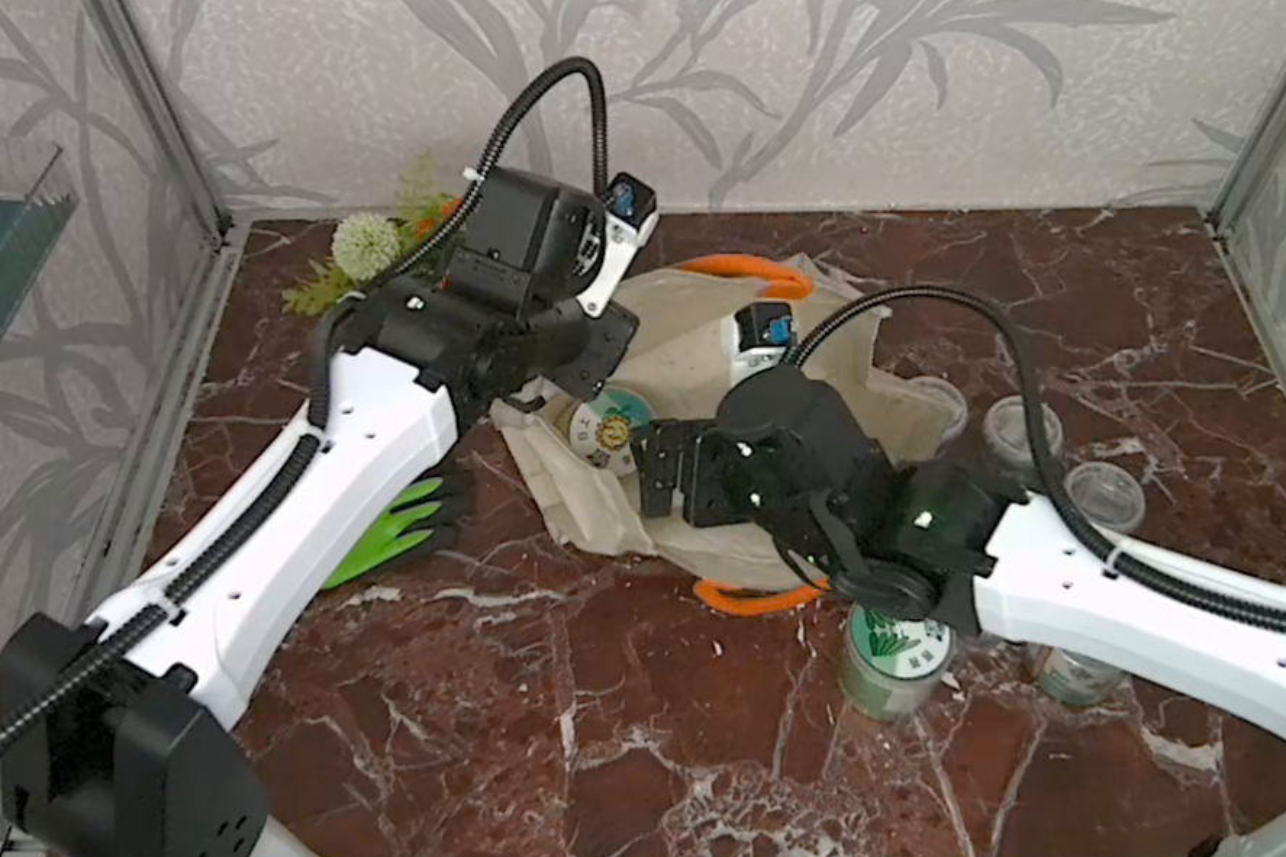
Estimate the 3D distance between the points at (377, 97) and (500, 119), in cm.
58.6
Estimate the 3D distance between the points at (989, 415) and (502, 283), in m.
0.563
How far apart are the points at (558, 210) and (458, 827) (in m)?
0.508
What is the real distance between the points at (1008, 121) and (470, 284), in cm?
78.0
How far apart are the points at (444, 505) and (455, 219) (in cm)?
43.3
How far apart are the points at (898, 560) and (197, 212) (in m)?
0.975
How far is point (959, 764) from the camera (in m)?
0.849
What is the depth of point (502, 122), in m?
0.614
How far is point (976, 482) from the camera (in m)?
0.574
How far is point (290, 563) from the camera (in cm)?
47.1
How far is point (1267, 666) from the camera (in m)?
0.458
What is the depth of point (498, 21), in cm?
107.4
